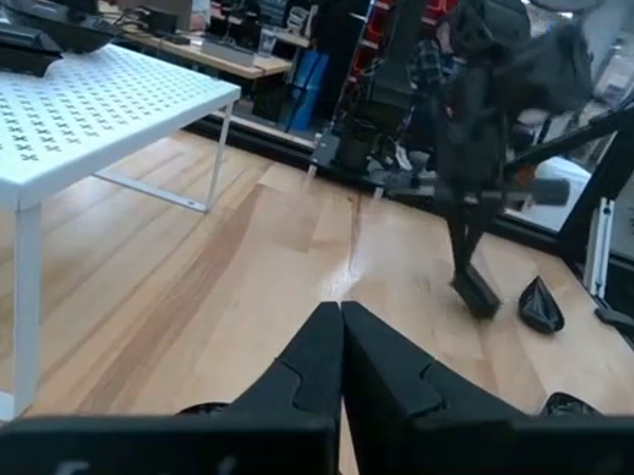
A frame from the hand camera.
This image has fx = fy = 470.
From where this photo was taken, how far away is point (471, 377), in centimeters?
39.9 cm
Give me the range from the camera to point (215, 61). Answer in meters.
2.066 m
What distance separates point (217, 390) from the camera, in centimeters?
30.0 cm
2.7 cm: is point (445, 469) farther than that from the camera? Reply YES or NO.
YES
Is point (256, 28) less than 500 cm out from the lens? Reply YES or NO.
YES
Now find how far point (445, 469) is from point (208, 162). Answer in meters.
0.651 m
